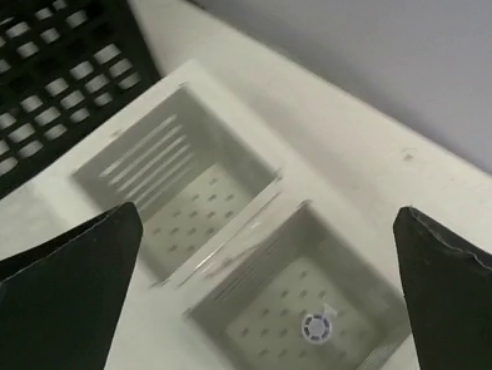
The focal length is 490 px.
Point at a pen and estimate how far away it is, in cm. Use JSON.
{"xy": [318, 326], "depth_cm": 33.0}
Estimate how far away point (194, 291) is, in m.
0.220
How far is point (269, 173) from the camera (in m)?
0.246
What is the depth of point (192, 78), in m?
0.266
